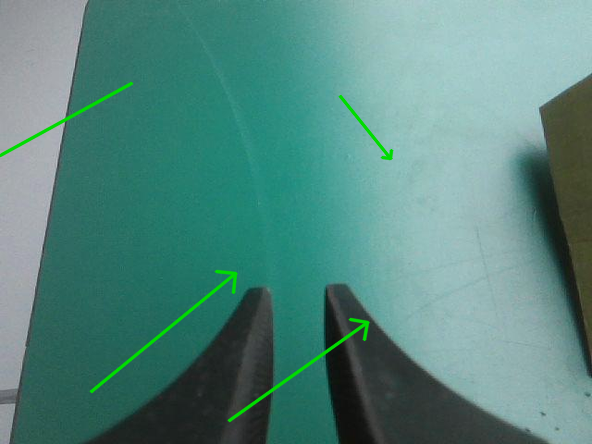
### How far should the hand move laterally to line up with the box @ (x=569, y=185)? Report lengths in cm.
right 17.7 centimetres

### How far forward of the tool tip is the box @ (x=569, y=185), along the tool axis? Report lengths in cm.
17.7 centimetres

